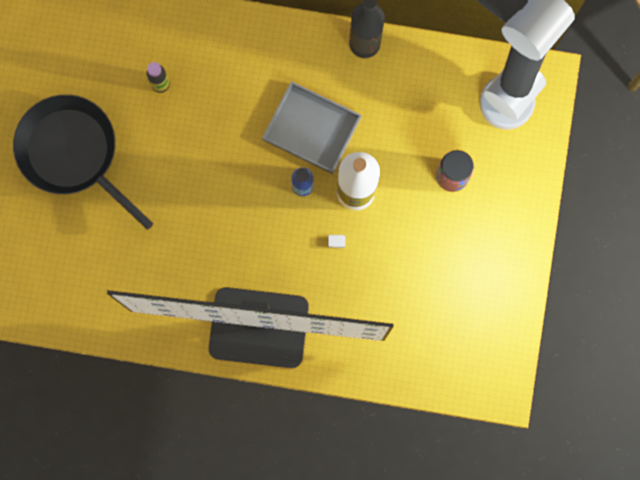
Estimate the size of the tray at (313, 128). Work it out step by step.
True size ≈ 18.6 cm
Endpoints: (277, 110), (346, 145)
Apparent size = √((346 - 277)² + (145 - 110)²) = 77 px
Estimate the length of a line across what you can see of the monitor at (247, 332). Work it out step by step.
True size ≈ 16.6 cm
Endpoints: (244, 362), (252, 290)
Apparent size = √((252 - 244)² + (362 - 290)²) = 72 px
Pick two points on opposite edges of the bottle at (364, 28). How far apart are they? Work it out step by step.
True size ≈ 7.2 cm
Endpoints: (350, 27), (382, 30)
Apparent size = √((382 - 350)² + (30 - 27)²) = 32 px
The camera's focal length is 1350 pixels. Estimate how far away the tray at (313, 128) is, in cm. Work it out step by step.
Depth = focal length · true size / apparent size = 1350 · 18.6 / 77 = 326.1 cm
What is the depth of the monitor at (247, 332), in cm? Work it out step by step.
Depth = focal length · true size / apparent size = 1350 · 16.6 / 72 = 311.3 cm
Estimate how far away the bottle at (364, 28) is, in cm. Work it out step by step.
Depth = focal length · true size / apparent size = 1350 · 7.2 / 32 = 303.8 cm
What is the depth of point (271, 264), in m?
3.14
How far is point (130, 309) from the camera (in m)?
2.99
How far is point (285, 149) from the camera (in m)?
3.16
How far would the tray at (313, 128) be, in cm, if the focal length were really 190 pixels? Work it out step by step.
Depth = focal length · true size / apparent size = 190 · 18.6 / 77 = 45.9 cm
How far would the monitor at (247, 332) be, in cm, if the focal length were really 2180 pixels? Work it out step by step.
Depth = focal length · true size / apparent size = 2180 · 16.6 / 72 = 502.6 cm
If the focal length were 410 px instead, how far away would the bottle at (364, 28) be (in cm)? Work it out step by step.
Depth = focal length · true size / apparent size = 410 · 7.2 / 32 = 92.2 cm
